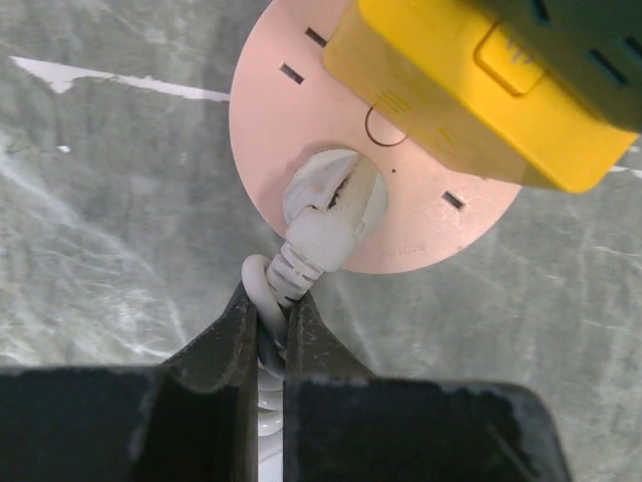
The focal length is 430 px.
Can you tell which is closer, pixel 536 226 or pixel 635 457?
pixel 536 226

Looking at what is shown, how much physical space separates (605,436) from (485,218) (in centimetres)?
15.3

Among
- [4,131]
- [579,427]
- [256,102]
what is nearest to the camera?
[256,102]

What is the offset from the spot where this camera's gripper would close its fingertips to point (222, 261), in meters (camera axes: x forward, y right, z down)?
(0.026, -0.027, -0.010)

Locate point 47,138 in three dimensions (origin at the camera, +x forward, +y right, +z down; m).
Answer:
(0.156, -0.102, -0.039)

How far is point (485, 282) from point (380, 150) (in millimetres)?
87

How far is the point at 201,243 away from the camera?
17.2cm

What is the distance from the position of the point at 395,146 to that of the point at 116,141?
103 mm

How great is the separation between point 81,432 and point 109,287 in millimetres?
160

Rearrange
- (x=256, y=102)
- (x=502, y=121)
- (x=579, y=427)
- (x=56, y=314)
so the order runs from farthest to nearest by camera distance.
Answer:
(x=579, y=427), (x=56, y=314), (x=256, y=102), (x=502, y=121)

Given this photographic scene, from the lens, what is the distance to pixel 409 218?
14.1cm

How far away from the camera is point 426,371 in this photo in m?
0.197

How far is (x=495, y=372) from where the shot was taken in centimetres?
20.0

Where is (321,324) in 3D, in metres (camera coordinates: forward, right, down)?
(0.105, 0.000, 0.020)

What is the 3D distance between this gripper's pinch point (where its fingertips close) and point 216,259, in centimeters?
4.1

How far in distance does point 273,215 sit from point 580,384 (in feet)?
0.554

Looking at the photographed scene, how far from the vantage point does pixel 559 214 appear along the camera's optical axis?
18.2cm

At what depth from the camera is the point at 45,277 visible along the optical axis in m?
0.170

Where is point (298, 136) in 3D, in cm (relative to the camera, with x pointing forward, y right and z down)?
(13.4, -0.7, -3.2)

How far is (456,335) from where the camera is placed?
7.63 inches

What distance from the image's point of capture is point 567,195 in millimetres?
180

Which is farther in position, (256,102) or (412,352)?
(412,352)

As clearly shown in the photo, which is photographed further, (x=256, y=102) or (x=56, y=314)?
(x=56, y=314)

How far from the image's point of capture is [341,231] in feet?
0.384

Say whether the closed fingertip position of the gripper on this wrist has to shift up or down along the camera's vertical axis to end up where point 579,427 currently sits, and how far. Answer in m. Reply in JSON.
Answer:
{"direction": "down", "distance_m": 0.072}

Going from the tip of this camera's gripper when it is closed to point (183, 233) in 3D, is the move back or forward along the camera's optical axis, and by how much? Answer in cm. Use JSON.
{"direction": "forward", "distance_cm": 2.2}
